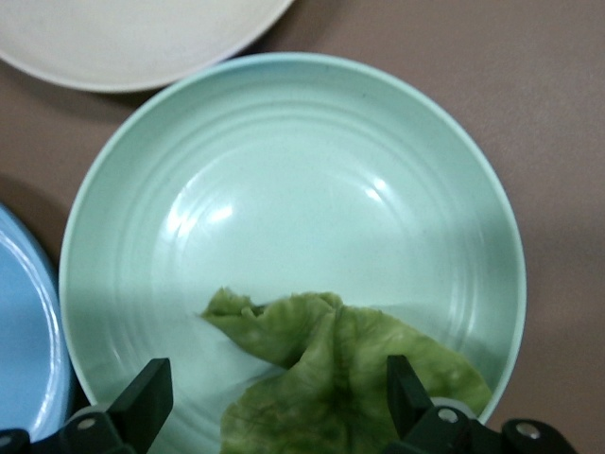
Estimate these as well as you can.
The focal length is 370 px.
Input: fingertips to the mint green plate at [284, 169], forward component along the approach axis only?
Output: 1.7 centimetres
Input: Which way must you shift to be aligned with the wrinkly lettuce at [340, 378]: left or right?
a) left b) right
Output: b
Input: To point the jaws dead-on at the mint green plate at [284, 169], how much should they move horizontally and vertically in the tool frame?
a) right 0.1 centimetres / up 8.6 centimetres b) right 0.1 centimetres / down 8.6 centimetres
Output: a
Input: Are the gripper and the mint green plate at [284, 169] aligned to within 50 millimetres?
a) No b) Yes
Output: a
